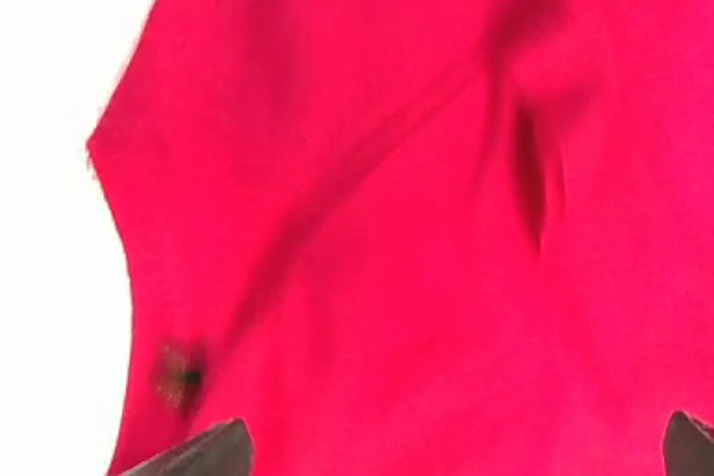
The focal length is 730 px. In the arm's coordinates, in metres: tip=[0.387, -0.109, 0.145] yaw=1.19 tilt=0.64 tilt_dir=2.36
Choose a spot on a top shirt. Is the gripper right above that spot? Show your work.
Top shirt: pixel (485, 184)
Where the gripper would land: (362, 299)
Gap right in the image ~ 0.047 m
Gap up in the image ~ 0.040 m
Image right, in the arm's axes = (cos(yaw), sin(yaw)) = (cos(1.19), sin(1.19)) = (0.372, 0.928)
Image up, in the arm's axes = (-sin(yaw), cos(yaw)) = (-0.928, 0.372)
Move = gap right * image right + gap up * image up = 0.047 * (0.372, 0.928) + 0.040 * (-0.928, 0.372) = (-0.020, 0.058) m
Target = tip + move = (0.387, -0.109) + (-0.020, 0.058) = (0.367, -0.051) m
Distance to move = sqrt((-0.020)**2 + 0.058**2) = 0.061 m
Lined up (within 0.02 m)? 0.061 >= 0.02, so no
